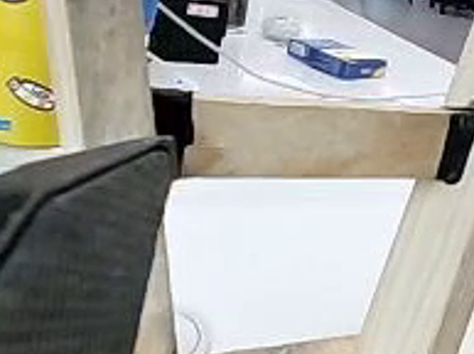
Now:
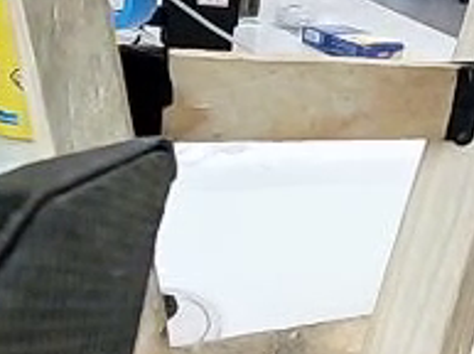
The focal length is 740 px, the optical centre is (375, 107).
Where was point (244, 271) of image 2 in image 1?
[232, 286]
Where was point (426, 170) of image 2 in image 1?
[415, 205]
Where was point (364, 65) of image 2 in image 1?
[366, 109]
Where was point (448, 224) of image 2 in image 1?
[434, 257]
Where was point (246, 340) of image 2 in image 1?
out of view
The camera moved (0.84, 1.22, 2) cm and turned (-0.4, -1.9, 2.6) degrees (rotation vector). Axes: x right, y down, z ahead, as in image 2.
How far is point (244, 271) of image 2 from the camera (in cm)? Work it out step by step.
Same point in image 1: (232, 286)
Lens distortion: small
Corrected for the turn = (232, 286) rotated by (0.4, 1.9, -2.6) degrees = (266, 285)
Parallax in x = 266 - 244 = 22 px
Pixels from centre = 266 - 375 = -109 px
Depth = (focal length * move right - pixels from centre * move ahead) / parallax = (740 * 0.84 - (-109) * 2) / 22 = (621.6 - (-218)) / 22 = 839.6 / 22 = 38.2 cm
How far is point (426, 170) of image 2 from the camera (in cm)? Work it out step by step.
Same point in image 1: (415, 205)
Lens distortion: small
Corrected for the turn = (415, 205) rotated by (0.4, 1.9, -2.6) degrees = (444, 198)
Parallax in y = 198 - 170 = 28 px
Pixels from centre = 198 - 107 = 91 px
Depth = (focal length * move down - pixels from centre * move ahead) / parallax = (740 * 1.22 - 91 * 2) / 28 = (902.8 - 182) / 28 = 720.8 / 28 = 25.7 cm
